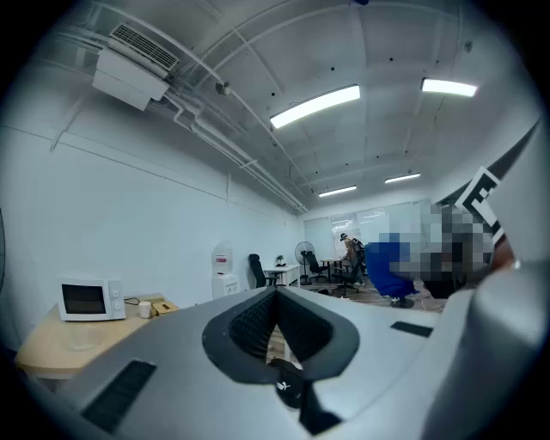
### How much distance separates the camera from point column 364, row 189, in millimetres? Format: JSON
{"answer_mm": 4218}

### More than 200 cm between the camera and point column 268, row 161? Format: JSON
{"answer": true}

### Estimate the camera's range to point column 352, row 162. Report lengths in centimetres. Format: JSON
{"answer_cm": 365.2}

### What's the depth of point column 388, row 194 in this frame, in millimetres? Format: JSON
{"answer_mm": 3689}

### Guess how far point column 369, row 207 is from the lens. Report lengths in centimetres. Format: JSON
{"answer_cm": 399.0}

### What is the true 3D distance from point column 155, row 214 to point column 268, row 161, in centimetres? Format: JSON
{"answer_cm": 286.6}

